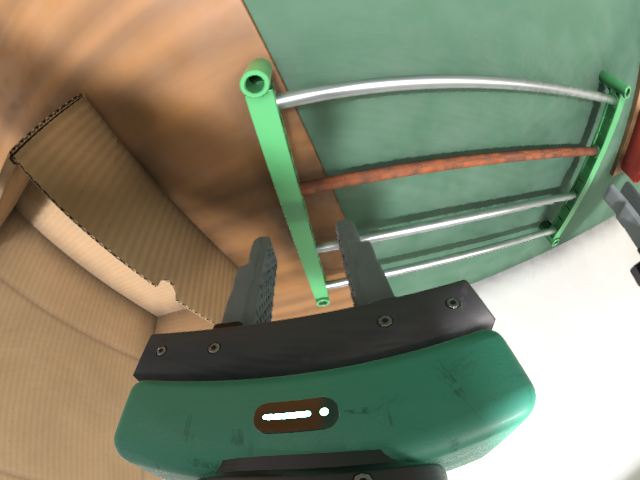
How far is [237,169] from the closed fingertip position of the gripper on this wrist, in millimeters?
91

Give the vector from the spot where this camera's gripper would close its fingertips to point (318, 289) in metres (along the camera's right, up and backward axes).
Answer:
(0.007, -0.052, -0.124)

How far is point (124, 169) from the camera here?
16.2cm

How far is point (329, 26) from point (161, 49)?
109mm

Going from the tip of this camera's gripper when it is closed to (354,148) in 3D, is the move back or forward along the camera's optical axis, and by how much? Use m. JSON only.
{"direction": "forward", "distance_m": 0.039}

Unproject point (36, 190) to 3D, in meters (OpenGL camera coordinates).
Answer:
(-0.294, 0.051, -0.163)

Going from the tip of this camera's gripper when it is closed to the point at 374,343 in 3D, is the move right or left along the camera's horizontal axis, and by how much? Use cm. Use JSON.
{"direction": "right", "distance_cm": 2.3}

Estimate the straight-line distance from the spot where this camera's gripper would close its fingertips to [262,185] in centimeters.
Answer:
8.3

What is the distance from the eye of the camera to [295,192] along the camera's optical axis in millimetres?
186

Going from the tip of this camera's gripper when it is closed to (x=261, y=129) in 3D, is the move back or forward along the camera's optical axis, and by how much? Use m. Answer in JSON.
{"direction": "back", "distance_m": 0.018}

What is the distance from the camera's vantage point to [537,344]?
0.319 metres

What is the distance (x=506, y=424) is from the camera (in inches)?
1.49

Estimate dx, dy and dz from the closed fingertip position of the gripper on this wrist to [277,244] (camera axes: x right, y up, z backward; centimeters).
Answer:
(-3.6, -0.3, -11.5)

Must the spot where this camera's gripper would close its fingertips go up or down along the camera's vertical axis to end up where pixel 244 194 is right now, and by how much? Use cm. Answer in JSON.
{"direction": "up", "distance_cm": 4.1}

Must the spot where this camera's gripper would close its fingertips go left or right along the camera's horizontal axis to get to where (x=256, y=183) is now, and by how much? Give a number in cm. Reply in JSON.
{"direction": "left", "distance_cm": 4.4}

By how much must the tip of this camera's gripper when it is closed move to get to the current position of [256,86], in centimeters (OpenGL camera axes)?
(-2.8, 9.0, 3.0)

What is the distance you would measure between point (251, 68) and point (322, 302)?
257 mm

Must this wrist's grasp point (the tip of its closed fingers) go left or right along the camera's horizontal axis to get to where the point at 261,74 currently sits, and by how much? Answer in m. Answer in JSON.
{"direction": "left", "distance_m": 0.021}

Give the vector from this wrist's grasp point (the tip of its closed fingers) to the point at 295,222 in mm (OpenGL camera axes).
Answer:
(-10, 15, -43)
